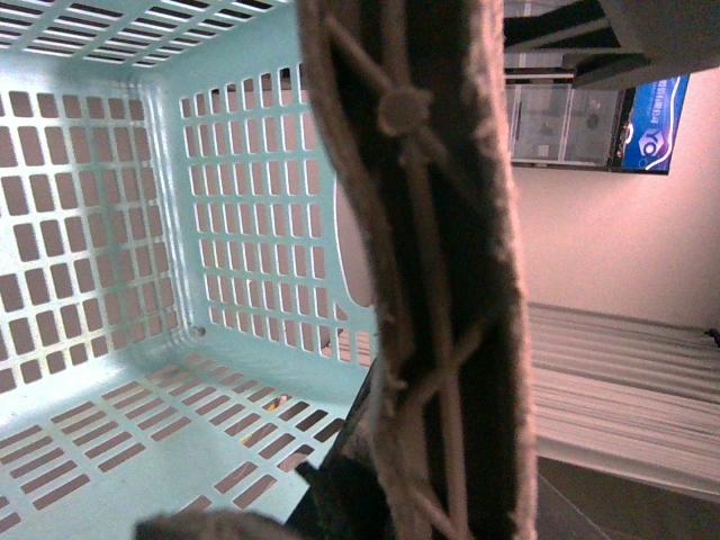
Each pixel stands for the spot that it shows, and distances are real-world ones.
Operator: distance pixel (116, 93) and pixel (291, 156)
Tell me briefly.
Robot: ~12.5 cm
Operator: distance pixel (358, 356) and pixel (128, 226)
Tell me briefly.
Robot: ~17.1 cm
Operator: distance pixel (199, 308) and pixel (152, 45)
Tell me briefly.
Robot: ~18.1 cm
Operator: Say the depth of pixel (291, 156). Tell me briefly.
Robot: Depth: 28.5 cm.
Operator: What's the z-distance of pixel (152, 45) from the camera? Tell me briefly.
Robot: That's 25.4 cm.
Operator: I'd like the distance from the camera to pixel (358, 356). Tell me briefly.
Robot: It's about 27.2 cm away.
